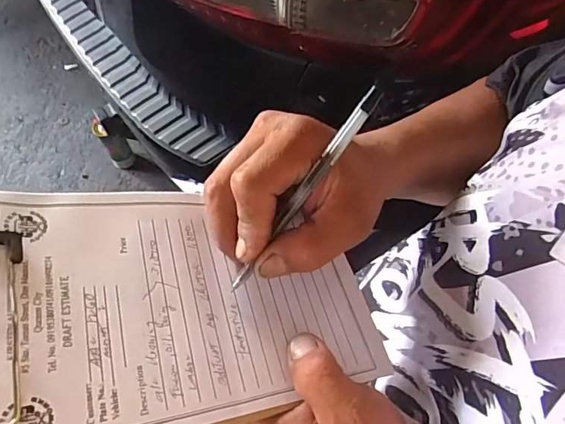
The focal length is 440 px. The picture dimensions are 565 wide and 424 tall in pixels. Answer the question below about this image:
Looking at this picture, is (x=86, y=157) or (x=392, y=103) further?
(x=86, y=157)

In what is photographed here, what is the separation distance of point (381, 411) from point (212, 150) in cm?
64.9

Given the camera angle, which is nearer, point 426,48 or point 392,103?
point 426,48

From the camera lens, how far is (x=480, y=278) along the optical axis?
256 mm

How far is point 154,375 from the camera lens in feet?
0.695

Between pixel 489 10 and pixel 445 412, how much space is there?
38.1 cm

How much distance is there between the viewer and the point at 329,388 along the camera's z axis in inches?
8.50

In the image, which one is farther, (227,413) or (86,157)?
(86,157)

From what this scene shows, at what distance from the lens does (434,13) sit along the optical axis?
0.426 metres

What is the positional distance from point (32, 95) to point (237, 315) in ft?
6.751

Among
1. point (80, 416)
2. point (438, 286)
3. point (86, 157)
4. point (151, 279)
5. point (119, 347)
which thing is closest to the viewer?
point (80, 416)

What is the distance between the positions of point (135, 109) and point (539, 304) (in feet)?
2.682

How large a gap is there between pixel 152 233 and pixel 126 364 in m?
0.077

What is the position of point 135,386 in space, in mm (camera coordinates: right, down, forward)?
(-69, 82, 206)

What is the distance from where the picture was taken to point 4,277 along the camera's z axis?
210mm

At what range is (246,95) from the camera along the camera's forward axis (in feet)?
2.956

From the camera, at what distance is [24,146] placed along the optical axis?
1.823 meters

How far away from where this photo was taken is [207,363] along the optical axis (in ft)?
0.740

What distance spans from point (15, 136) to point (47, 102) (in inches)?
7.79

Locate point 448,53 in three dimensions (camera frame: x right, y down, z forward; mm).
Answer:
(177, -170, 477)

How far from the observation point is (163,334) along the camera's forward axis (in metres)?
0.225

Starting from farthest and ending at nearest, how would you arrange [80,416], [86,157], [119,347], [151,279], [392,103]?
[86,157], [392,103], [151,279], [119,347], [80,416]

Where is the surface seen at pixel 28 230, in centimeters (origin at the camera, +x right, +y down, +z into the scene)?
(-13.3, 0.9, 23.0)
